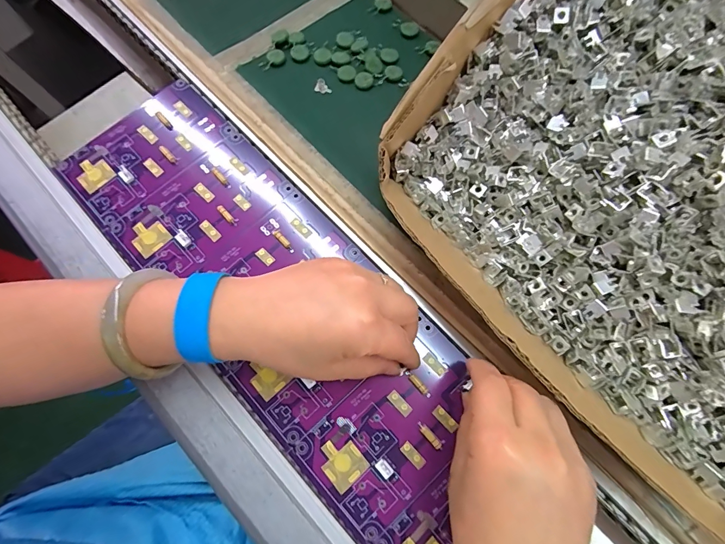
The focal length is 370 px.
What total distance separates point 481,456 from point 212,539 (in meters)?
0.307

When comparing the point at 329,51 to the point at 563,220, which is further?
the point at 329,51

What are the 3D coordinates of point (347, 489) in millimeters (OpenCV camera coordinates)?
(-11, 154, 255)

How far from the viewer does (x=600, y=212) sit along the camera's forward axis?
252 millimetres

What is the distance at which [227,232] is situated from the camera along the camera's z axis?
1.037 ft

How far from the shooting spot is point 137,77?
48.8 cm

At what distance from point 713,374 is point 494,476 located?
6.05 inches

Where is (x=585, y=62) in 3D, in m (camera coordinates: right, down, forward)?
(0.157, -0.148, 0.268)

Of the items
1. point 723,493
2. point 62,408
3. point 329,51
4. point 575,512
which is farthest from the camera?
point 62,408

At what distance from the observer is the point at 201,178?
33.0cm

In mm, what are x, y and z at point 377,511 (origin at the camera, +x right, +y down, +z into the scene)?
(10, 167, 252)

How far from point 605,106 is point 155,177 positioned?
363 mm

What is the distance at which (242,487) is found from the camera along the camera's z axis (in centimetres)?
24.7

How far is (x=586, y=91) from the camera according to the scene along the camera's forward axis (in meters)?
0.268

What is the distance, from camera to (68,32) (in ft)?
3.297

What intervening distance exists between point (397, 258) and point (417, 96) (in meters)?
0.115

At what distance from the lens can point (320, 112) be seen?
34.6cm

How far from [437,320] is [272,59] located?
284mm

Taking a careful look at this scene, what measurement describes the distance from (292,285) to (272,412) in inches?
4.40

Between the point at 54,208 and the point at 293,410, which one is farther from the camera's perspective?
the point at 54,208

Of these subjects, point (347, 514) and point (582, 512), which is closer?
point (582, 512)

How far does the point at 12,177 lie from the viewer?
0.327 metres

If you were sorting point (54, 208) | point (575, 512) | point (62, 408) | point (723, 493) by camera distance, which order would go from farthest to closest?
point (62, 408), point (54, 208), point (723, 493), point (575, 512)
